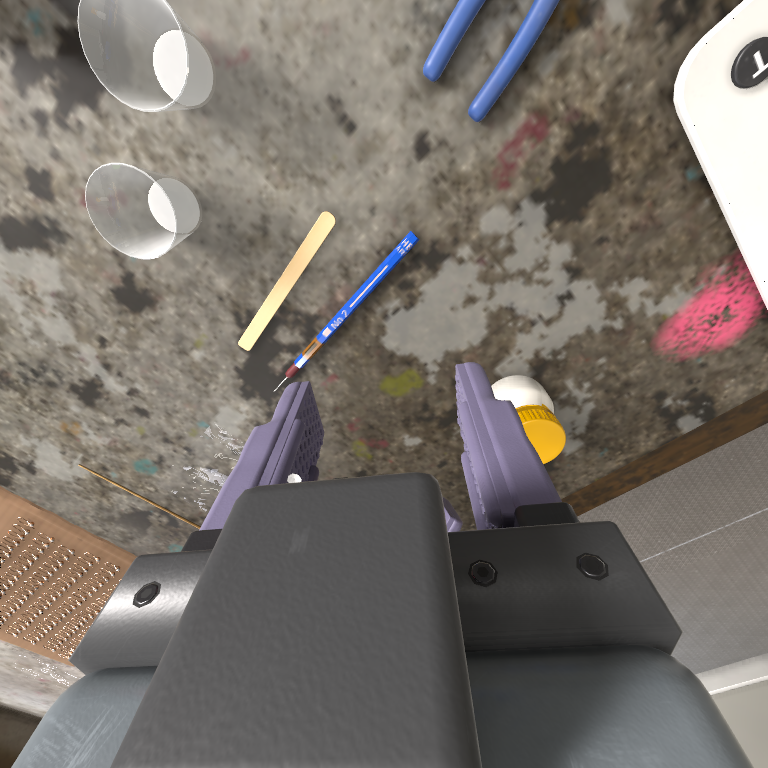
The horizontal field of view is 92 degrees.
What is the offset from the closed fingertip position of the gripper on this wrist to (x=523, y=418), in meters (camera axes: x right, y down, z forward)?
(0.087, 0.015, 0.074)

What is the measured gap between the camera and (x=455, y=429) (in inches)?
11.77

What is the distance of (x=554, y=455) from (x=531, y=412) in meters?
0.034

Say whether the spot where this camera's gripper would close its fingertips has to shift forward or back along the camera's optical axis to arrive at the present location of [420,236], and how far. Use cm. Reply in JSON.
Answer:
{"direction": "forward", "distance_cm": 6.8}

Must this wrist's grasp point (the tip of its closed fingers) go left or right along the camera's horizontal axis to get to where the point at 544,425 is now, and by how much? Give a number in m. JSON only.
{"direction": "right", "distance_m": 0.099}

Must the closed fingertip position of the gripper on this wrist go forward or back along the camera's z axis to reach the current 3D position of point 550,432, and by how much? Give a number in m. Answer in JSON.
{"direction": "forward", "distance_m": 0.074}

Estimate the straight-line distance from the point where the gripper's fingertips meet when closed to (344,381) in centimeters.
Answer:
12.5

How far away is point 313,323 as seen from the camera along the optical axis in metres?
0.256

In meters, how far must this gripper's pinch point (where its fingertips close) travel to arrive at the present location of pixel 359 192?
0.132

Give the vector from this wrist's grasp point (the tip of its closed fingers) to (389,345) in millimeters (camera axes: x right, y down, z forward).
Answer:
(3, -34, 105)

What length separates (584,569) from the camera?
6.1cm

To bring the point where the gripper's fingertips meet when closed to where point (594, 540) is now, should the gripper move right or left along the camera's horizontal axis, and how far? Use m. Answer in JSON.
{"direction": "right", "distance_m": 0.036}

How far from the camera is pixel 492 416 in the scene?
0.114m

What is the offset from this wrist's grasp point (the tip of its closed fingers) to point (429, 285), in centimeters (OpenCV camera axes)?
(2.9, -7.1, 8.3)

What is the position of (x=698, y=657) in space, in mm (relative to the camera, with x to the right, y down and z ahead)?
(1751, 1523, 2063)

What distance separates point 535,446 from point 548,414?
0.022 meters

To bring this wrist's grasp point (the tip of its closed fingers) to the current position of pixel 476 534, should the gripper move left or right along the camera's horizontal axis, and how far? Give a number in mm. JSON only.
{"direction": "right", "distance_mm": 16}

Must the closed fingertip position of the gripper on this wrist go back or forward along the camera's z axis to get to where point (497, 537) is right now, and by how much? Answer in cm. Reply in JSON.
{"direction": "back", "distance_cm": 9.0}

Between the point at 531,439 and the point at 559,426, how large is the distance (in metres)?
0.018

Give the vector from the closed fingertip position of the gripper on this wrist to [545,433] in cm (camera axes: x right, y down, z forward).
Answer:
(10.1, 2.4, 7.5)
